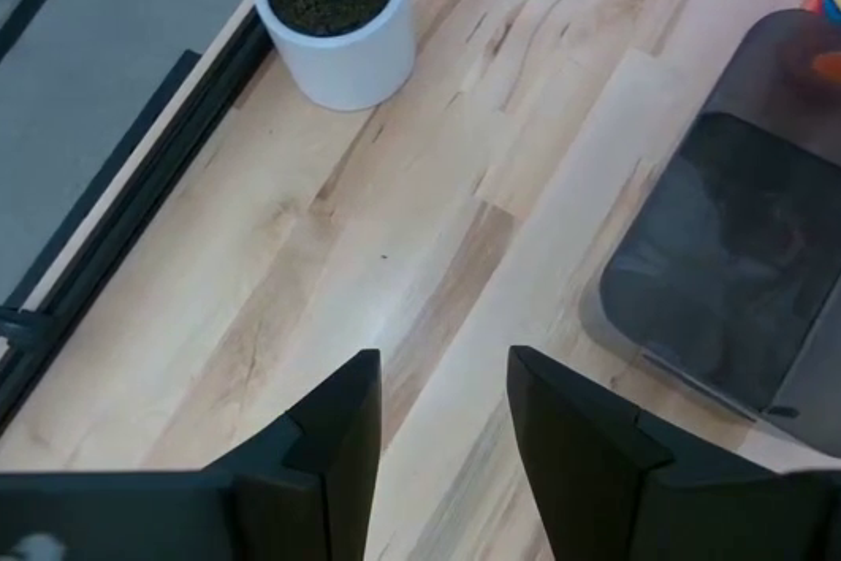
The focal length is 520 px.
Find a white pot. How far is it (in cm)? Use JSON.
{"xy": [350, 68], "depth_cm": 32.4}
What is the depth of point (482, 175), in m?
0.351
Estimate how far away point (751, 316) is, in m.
0.312
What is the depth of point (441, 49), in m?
0.375
